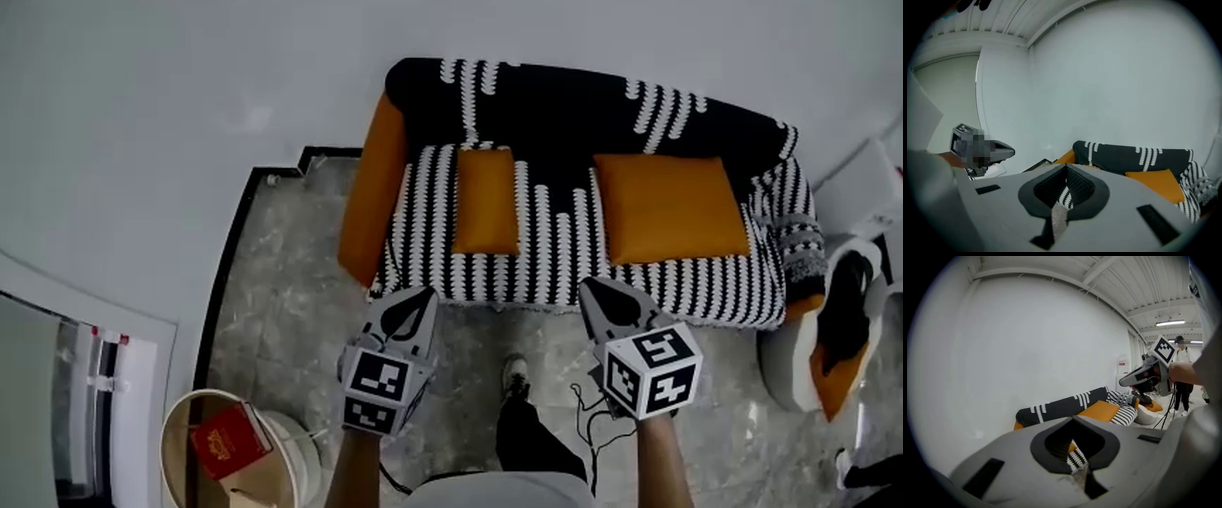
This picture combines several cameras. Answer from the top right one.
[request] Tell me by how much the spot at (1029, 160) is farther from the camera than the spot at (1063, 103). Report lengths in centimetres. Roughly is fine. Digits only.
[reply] 28
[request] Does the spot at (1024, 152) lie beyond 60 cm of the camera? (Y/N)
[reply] Y.
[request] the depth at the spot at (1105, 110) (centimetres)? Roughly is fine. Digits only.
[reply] 72
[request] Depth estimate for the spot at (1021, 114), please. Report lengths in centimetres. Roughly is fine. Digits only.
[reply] 117
